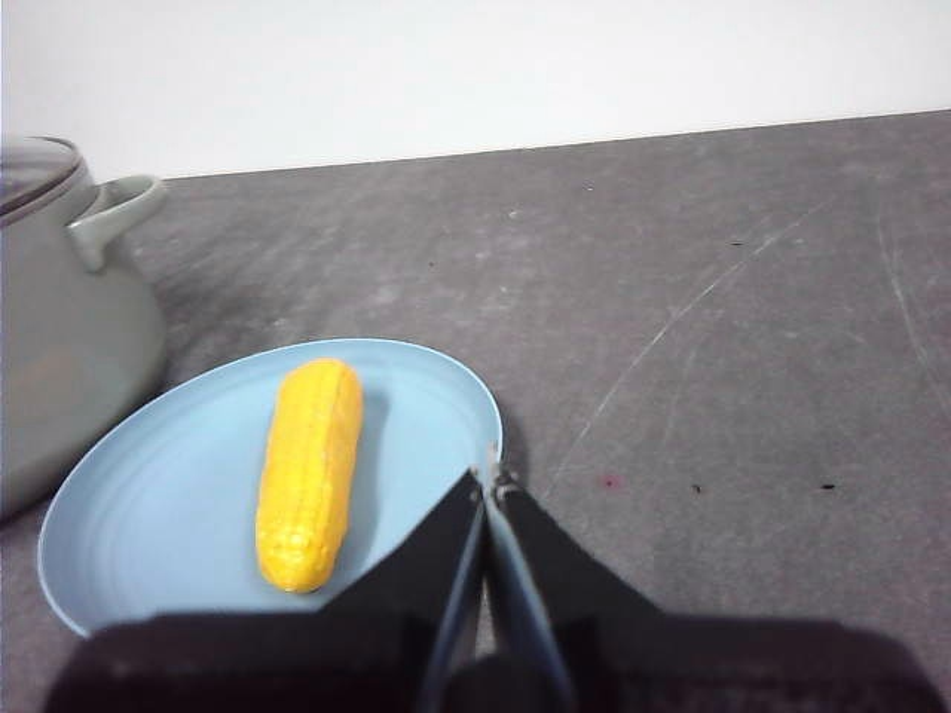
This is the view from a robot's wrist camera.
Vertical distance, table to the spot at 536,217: 0.0 inches.
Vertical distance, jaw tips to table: 4.8 inches.
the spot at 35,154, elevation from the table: 5.4 inches.
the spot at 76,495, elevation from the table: 0.9 inches.
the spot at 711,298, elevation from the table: 0.0 inches.
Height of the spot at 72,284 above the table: 3.9 inches.
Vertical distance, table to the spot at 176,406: 0.8 inches.
